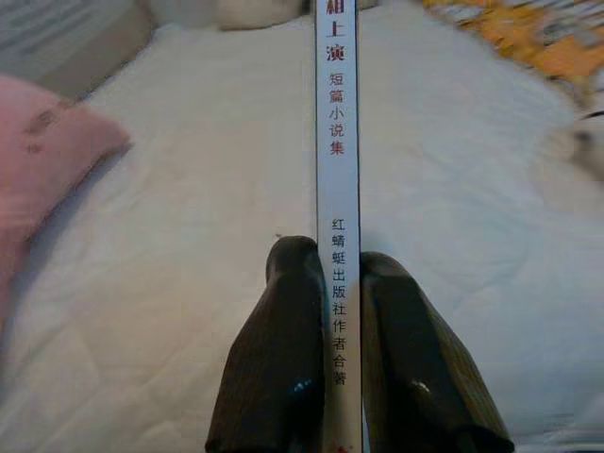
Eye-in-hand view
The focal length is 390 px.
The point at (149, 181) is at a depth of 18.8 in.
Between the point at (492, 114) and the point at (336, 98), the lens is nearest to the point at (336, 98).
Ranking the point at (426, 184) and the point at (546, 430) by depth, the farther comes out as the point at (426, 184).
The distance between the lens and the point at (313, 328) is 2.6 in.
